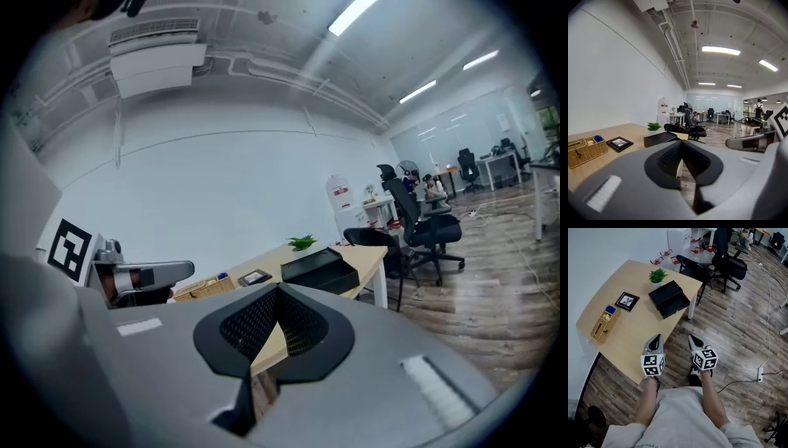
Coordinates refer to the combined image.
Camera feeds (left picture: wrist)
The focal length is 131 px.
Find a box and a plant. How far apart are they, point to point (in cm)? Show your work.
Box: at (322, 272), depth ~ 46.5 cm
Plant: at (302, 242), depth ~ 64.6 cm
Offset in the image plane ~ 9.8 cm
Depth offset = 64.6 - 46.5 = 18.1 cm
Distance = sqrt(offset in the image plane**2 + depth offset**2) = sqrt(9.8**2 + 18.1**2) = 20.6 cm
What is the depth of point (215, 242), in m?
1.074
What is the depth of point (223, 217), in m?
1.136
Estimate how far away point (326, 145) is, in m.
1.989
